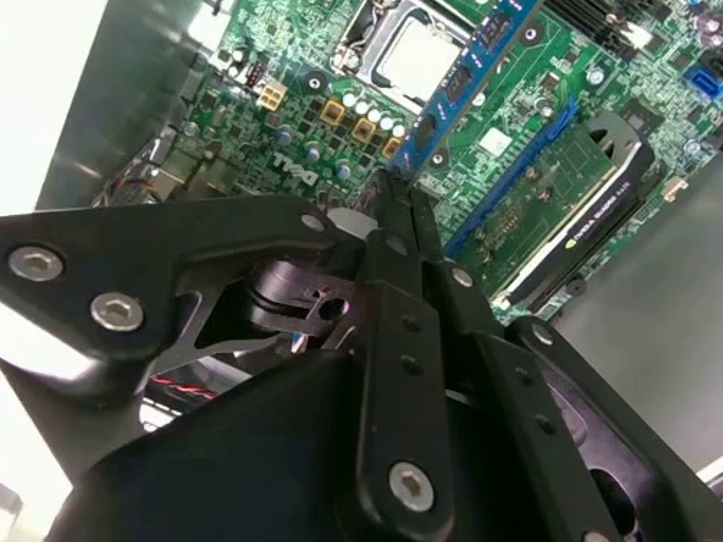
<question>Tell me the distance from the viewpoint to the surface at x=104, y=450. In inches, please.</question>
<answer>2.8 in.</answer>
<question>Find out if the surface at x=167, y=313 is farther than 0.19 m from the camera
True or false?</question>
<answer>False.</answer>
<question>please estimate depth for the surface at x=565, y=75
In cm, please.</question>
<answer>27.4 cm.</answer>
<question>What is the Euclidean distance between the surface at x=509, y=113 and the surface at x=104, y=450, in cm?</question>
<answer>26.0 cm.</answer>
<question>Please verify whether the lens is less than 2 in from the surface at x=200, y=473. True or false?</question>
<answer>False.</answer>
